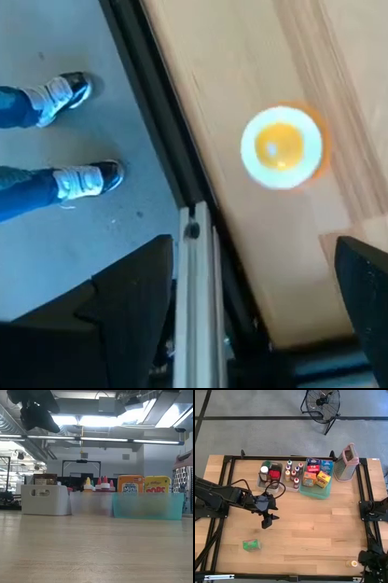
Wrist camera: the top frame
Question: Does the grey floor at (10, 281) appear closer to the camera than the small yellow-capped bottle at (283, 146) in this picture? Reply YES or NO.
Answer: NO.

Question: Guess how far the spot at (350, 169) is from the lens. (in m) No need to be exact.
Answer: It's 0.19 m away.

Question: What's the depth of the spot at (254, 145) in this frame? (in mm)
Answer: Maybe 207 mm.

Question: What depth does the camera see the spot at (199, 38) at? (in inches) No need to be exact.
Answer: About 8 in.

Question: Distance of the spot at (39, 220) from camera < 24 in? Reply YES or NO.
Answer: NO.

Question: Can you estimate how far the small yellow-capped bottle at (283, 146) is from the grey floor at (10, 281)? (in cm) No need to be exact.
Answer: Just about 151 cm.

